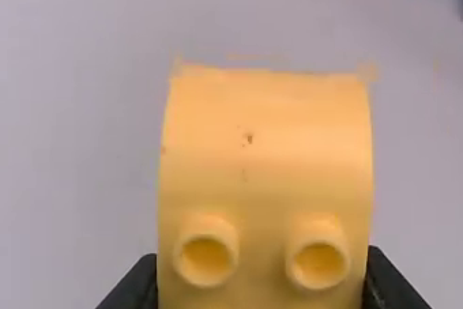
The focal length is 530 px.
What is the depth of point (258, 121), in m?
0.09
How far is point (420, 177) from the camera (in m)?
0.36
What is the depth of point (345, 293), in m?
0.09
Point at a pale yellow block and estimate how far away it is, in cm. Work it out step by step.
Pixel: (264, 218)
Opposite edges: (158, 222), (368, 232)
Size in pixels = √((368 - 158)² + (232 - 222)²) = 210 px
Physical size ≈ 3.3 cm
Distance = focal length · physical size / size in pixels = 530 · 3.3 / 210 = 8.3 cm
